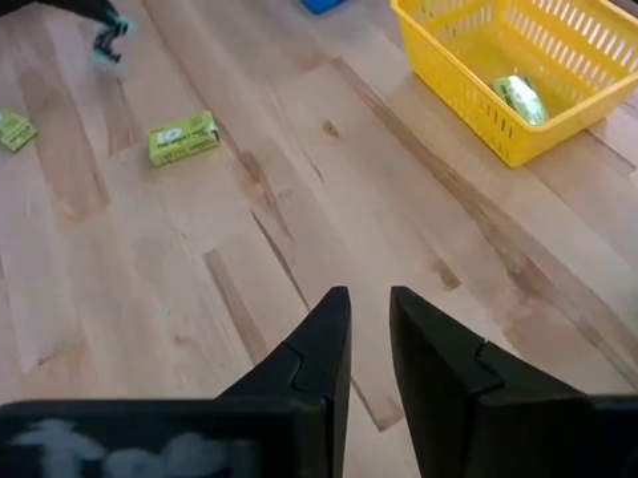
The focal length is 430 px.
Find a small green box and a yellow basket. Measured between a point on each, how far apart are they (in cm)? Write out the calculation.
Small green box: at (182, 138), depth ≈ 32.9 cm
Yellow basket: at (574, 44), depth ≈ 30.8 cm
Offset across the image ≈ 29.6 cm
Depth offset = 32.9 - 30.8 = 2.1 cm
Total distance = sqrt(offset across the image^2 + depth offset^2) = sqrt(29.6^2 + 2.1^2) = 29.7 cm
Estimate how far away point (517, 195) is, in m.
0.285
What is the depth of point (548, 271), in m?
0.258
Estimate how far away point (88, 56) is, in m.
0.416
